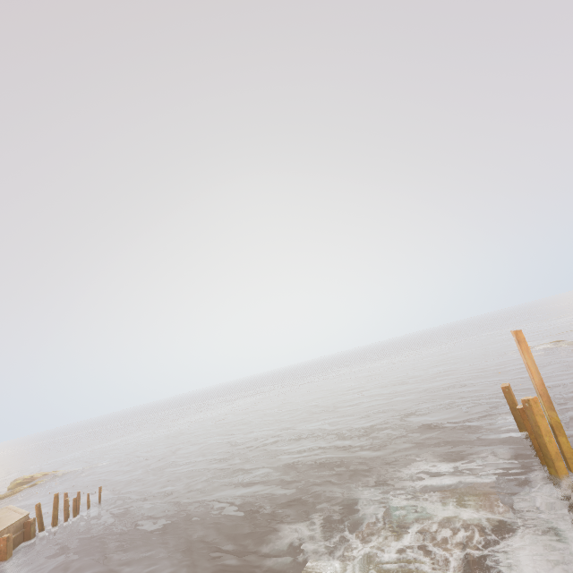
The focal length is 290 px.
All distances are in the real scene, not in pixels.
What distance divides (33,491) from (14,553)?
24670 millimetres

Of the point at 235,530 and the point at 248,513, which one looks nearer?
the point at 235,530

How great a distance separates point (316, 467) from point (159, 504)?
11562 millimetres

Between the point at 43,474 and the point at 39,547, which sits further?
the point at 43,474

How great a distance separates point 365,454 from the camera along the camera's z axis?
19562 mm

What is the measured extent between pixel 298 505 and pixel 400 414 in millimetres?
15838

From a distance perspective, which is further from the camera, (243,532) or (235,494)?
(235,494)

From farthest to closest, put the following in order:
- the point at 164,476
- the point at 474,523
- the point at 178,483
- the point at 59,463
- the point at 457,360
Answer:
the point at 59,463 → the point at 457,360 → the point at 164,476 → the point at 178,483 → the point at 474,523

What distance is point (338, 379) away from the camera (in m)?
76.1

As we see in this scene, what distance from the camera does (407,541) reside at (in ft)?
30.9

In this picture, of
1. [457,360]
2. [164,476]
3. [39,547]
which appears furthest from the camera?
[457,360]

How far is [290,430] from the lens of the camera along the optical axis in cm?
3253

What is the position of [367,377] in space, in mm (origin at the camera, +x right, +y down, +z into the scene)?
(17870, 20042, 63188)

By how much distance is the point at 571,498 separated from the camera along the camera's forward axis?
9.77m

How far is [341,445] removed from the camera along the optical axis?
2272 cm

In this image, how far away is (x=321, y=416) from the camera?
3522cm

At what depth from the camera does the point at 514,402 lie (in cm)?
1455

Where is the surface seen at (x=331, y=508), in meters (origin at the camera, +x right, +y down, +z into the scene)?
(2.20, 10.79, 13.95)

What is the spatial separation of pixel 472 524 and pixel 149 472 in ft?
104

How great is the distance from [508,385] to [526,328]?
84828 mm

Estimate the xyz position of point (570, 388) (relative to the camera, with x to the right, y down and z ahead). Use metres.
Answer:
(21.72, 7.76, 21.89)

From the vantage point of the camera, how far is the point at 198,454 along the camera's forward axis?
3269 centimetres

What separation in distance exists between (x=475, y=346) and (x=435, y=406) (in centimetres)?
4999
